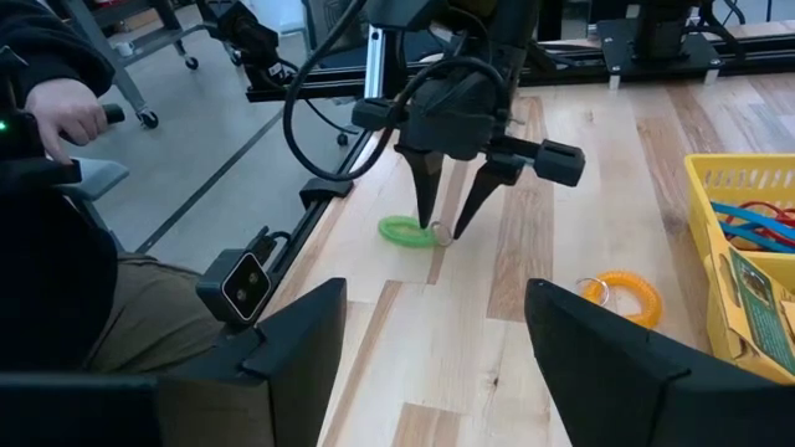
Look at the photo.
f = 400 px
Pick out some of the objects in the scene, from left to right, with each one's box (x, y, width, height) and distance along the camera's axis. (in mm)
- black square camera: [196, 250, 76, 75], 311 mm
- orange coil wristband: [583, 271, 79, 58], 284 mm
- yellow plastic basket: [686, 154, 109, 137], 309 mm

